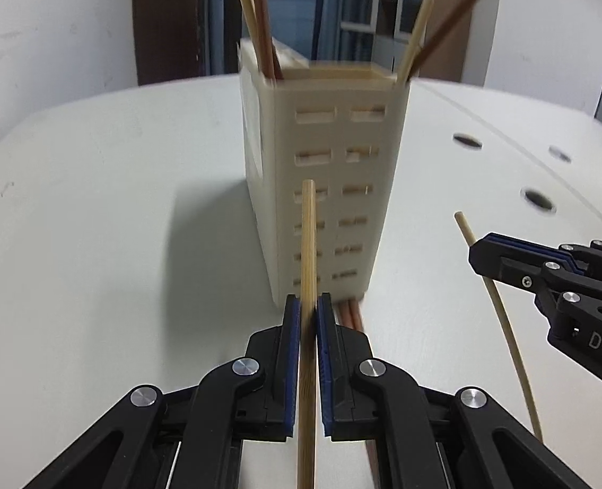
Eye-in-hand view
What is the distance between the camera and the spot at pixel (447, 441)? 62 millimetres
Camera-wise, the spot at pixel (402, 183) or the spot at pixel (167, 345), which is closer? the spot at pixel (167, 345)
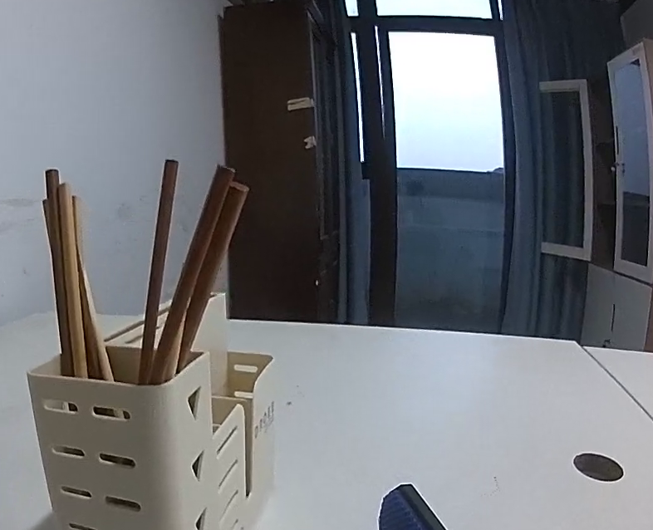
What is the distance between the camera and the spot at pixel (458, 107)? 2932 millimetres
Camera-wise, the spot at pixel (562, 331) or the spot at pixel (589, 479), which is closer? the spot at pixel (589, 479)
